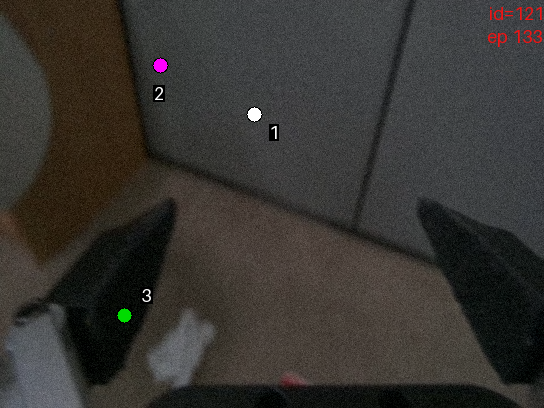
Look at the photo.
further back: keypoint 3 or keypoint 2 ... keypoint 2
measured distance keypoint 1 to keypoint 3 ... 507 millimetres
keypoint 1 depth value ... 567 millimetres
